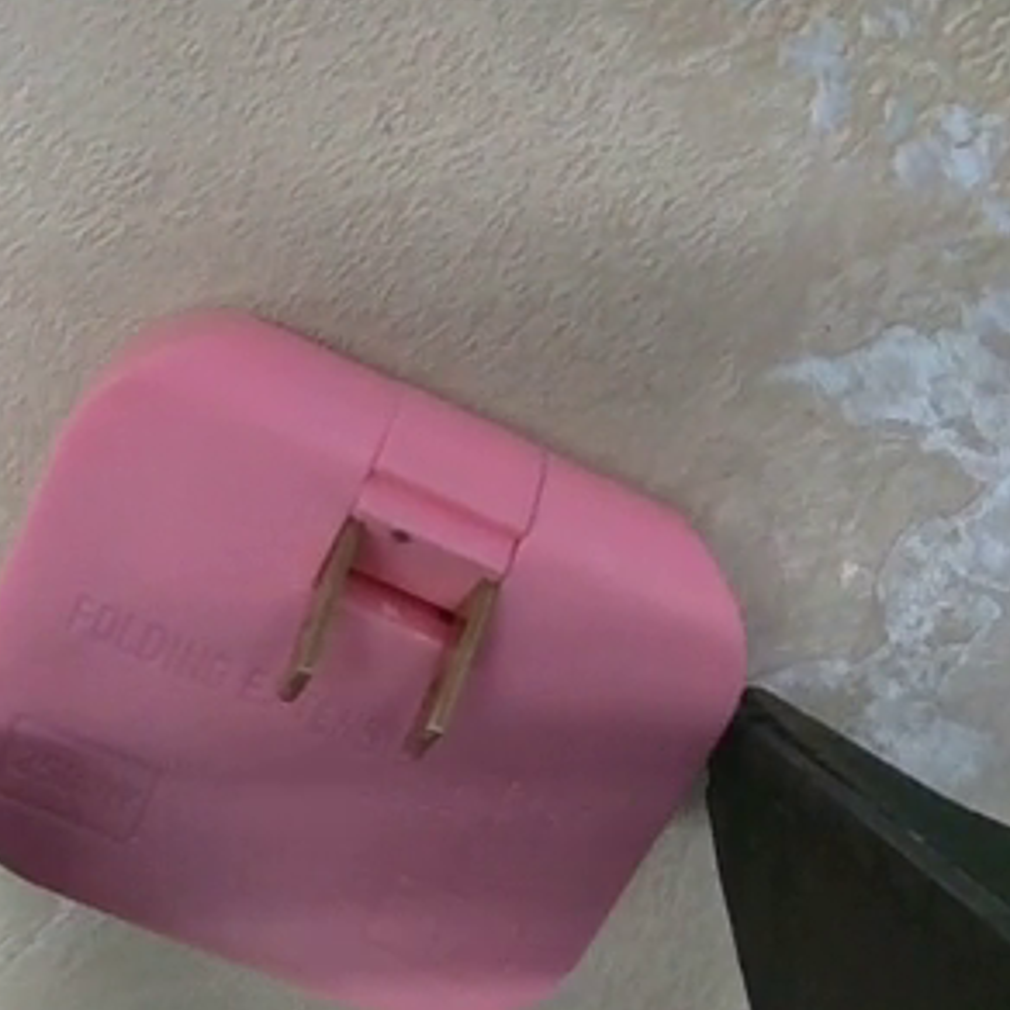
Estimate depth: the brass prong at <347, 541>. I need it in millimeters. 125 millimeters
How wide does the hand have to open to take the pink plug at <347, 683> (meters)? 0.063 meters
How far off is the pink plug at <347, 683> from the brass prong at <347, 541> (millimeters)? 13 millimeters
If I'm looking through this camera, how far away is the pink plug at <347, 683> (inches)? 5.1 inches
